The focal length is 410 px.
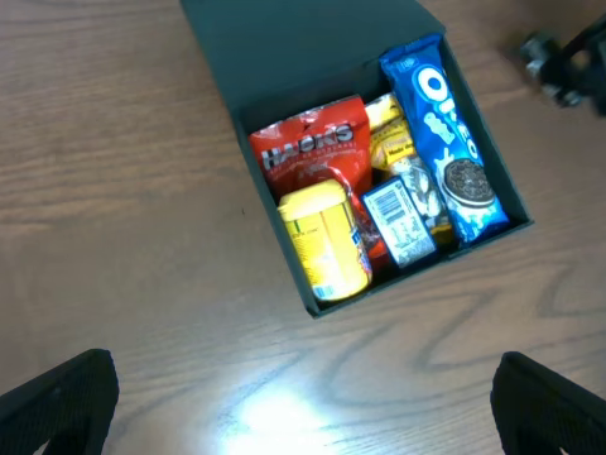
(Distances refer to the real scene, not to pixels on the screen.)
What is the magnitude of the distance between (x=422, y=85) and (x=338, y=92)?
0.246 feet

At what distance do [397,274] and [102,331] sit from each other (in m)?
0.27

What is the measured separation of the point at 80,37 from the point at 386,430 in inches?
19.43

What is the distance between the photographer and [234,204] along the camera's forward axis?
0.40 m

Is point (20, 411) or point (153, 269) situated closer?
point (20, 411)

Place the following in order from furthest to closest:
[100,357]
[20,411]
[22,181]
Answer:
[22,181], [100,357], [20,411]

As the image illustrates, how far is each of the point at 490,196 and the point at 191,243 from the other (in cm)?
27.0

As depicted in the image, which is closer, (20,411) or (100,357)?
(20,411)

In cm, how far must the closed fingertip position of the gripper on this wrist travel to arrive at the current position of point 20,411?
5.4

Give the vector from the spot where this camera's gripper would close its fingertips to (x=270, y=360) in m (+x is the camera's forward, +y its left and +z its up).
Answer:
(0.291, 0.029, -0.092)

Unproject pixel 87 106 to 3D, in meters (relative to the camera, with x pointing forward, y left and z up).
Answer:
(0.406, 0.215, 0.120)

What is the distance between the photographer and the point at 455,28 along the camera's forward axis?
0.44m

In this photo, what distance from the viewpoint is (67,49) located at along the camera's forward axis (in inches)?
16.22

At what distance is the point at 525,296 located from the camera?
410mm

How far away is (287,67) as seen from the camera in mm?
345

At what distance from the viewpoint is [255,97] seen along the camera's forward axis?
0.33 m

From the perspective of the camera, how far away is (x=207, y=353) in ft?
1.26

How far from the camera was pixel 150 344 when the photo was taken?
38.1 centimetres

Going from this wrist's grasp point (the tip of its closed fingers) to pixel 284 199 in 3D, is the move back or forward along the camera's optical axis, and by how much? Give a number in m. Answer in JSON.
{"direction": "forward", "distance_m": 0.233}

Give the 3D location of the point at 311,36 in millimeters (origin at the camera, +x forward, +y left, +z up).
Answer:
(364, -7, 170)

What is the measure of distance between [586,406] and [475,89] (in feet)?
1.42

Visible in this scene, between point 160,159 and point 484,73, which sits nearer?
point 160,159

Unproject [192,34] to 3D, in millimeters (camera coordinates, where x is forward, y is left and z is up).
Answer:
(423, 114, 199)

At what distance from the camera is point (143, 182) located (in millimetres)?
400

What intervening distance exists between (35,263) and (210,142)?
0.20 metres

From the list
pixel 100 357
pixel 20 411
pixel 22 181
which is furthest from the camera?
pixel 22 181

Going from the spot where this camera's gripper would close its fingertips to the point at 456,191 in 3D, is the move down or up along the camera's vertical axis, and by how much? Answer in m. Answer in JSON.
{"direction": "up", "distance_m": 0.063}
